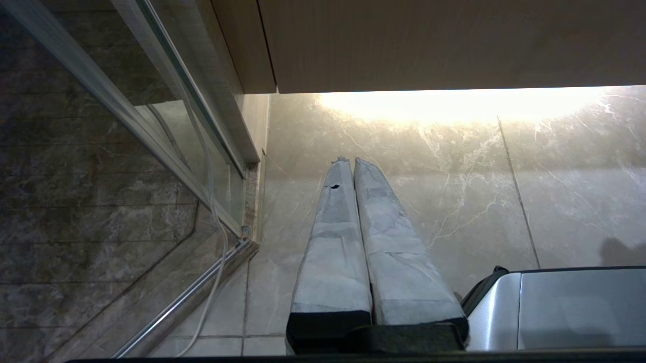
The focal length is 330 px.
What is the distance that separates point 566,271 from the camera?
0.384 metres

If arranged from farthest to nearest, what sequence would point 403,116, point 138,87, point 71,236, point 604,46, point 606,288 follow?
point 403,116 → point 71,236 → point 604,46 → point 606,288 → point 138,87

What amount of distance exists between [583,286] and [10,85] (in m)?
1.175

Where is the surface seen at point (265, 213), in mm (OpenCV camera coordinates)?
(-114, 51, 658)

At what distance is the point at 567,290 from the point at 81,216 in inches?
31.94

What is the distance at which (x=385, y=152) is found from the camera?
71.6 cm

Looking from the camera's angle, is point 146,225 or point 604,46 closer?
point 604,46

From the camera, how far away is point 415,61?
0.491m

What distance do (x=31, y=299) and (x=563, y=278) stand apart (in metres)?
0.836

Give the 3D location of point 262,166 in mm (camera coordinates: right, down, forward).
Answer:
(-124, -46, 672)

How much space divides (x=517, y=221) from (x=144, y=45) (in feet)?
2.259

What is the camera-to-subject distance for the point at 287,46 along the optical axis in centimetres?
45.8

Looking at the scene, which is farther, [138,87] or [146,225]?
[146,225]

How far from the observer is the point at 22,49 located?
2.587 feet

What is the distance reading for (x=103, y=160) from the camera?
67.4 cm

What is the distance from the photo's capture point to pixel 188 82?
1.299 ft

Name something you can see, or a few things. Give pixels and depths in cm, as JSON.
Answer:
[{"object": "floor tiles", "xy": [454, 201], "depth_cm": 66.4}]

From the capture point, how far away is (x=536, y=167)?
2.265 ft
